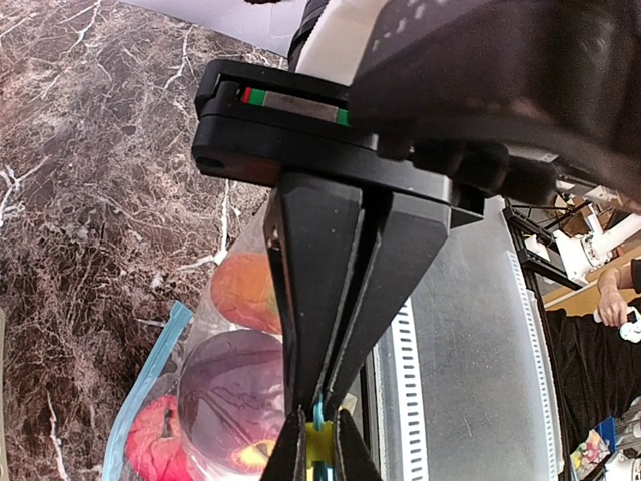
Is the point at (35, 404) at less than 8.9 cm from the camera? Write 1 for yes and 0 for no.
0

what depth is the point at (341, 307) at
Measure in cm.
9.1 cm.

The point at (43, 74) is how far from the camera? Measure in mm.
290 mm.

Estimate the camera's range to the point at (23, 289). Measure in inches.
8.1 in.

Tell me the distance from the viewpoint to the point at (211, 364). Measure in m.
0.141 m.

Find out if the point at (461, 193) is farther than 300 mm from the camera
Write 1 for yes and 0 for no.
0

